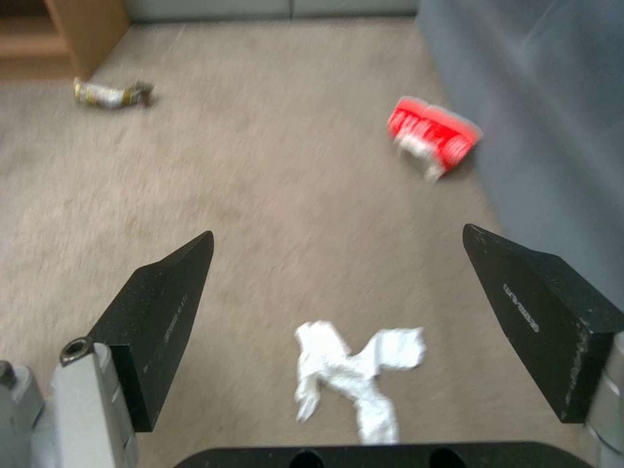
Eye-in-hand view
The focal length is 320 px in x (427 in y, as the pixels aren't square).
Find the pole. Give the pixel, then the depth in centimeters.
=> The camera can't see the pole from here.
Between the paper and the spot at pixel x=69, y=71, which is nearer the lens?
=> That's the paper.
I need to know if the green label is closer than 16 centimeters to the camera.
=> I can't spot any green label.
